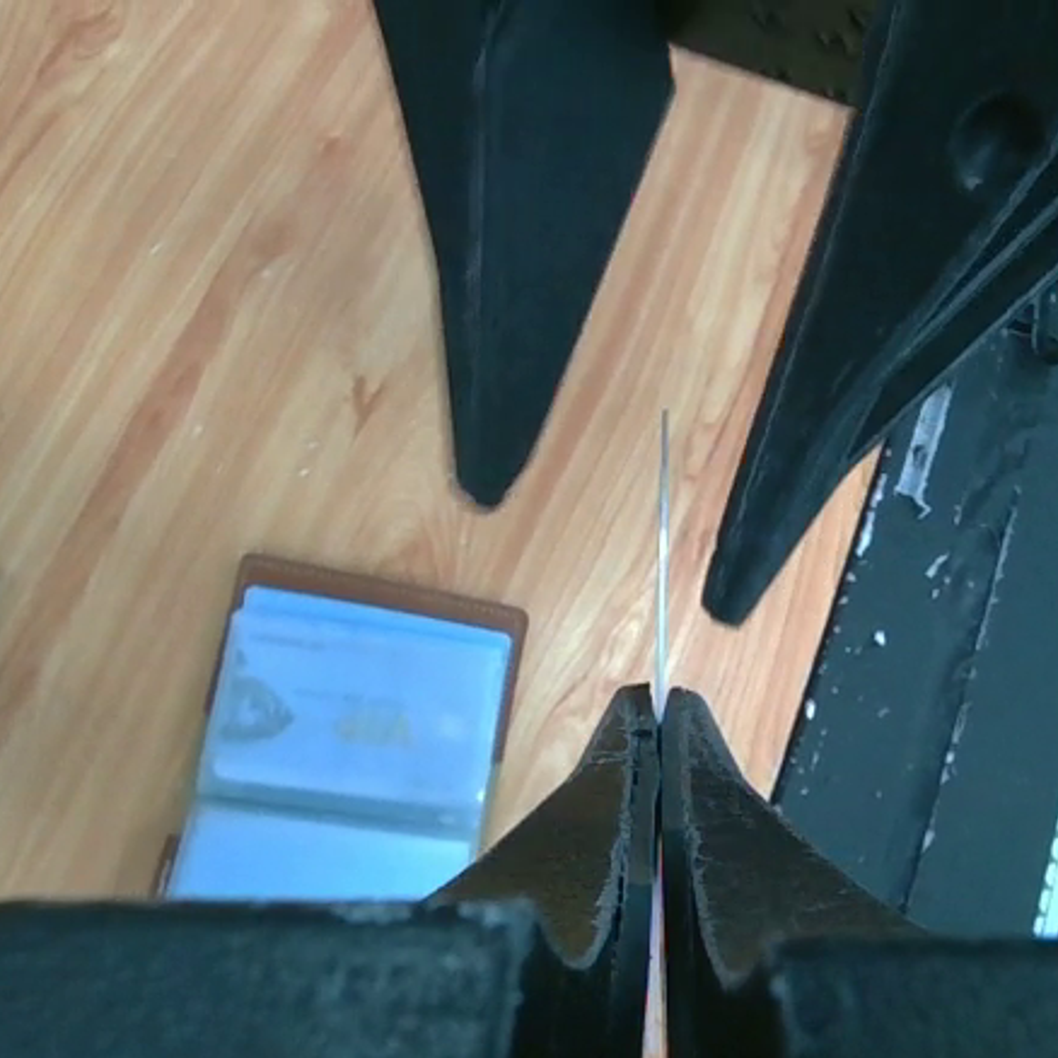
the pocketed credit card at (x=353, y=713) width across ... 7 centimetres
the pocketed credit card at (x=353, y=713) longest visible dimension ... 9 centimetres
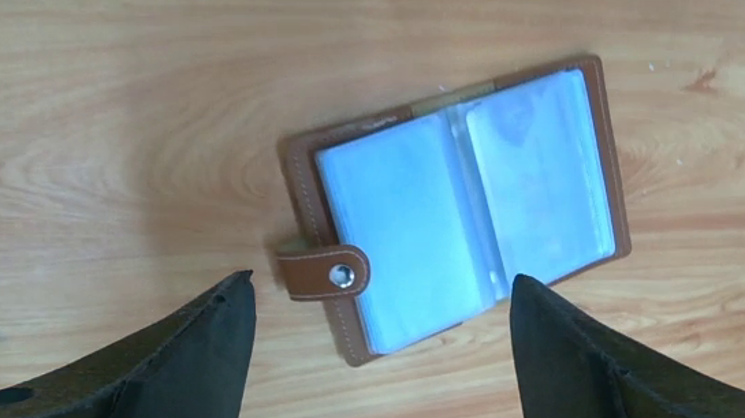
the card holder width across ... 10 centimetres
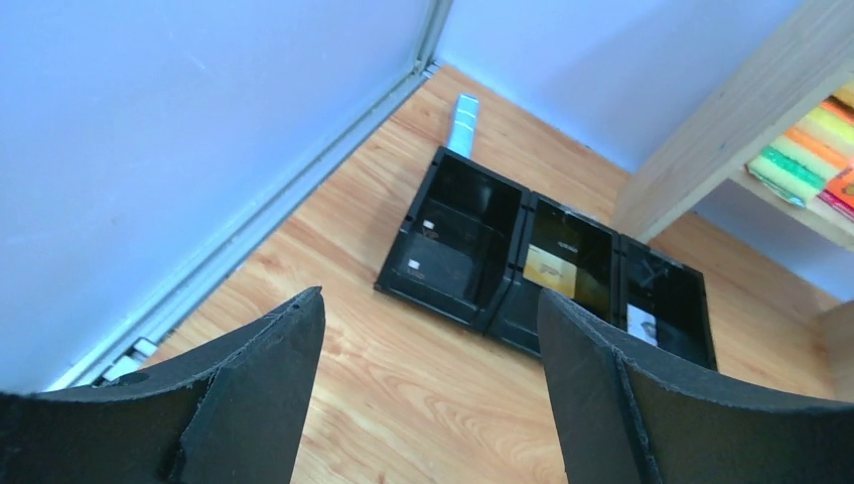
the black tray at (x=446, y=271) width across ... 12 centimetres
